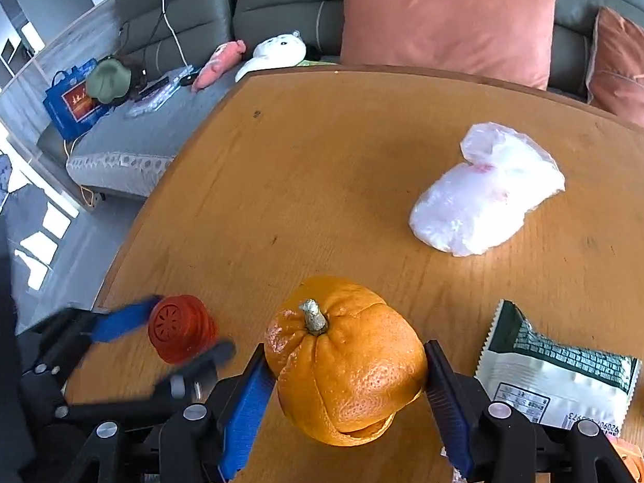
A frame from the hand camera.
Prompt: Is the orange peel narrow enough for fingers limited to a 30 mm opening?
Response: no

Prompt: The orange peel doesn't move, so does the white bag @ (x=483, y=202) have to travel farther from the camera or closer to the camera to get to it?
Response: closer

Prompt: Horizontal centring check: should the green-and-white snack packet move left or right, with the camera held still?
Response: left

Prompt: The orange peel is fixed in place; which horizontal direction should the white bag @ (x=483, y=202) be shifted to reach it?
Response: left

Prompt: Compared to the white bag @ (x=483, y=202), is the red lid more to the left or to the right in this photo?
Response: left

